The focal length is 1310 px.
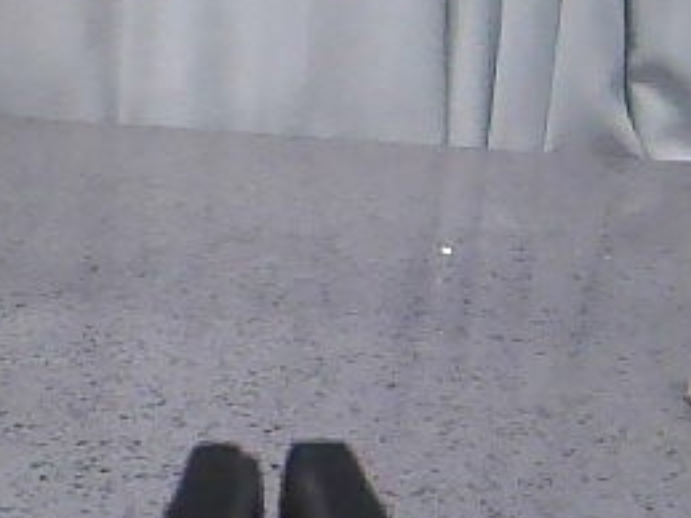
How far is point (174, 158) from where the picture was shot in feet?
2.32

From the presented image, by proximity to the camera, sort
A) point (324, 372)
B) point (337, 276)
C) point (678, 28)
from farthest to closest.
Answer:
point (678, 28) > point (337, 276) > point (324, 372)

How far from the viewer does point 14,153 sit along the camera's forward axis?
0.69m

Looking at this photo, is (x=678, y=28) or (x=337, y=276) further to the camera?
(x=678, y=28)

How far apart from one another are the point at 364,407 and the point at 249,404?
0.123 feet

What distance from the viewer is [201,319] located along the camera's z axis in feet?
1.62

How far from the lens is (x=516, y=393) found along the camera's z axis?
17.73 inches

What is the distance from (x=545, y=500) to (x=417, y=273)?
19.2 cm

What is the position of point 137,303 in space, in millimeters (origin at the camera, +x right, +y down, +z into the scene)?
(-80, 17, 502)

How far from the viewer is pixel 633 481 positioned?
15.62 inches

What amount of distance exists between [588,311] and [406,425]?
0.14 meters

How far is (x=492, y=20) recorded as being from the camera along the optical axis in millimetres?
768

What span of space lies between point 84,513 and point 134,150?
1.255ft

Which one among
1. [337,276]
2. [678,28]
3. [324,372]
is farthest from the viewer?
[678,28]

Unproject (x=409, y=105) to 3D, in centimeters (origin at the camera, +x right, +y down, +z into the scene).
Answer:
(3.8, -9.1, 77.8)

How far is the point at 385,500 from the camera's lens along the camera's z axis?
1.228ft

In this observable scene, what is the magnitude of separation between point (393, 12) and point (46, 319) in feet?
1.15

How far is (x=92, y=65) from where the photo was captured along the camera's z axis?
0.77 metres

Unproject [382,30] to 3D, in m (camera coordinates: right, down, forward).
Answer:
(0.022, -0.133, 0.763)

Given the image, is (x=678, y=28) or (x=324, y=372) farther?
(x=678, y=28)

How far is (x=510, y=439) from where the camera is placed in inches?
16.42
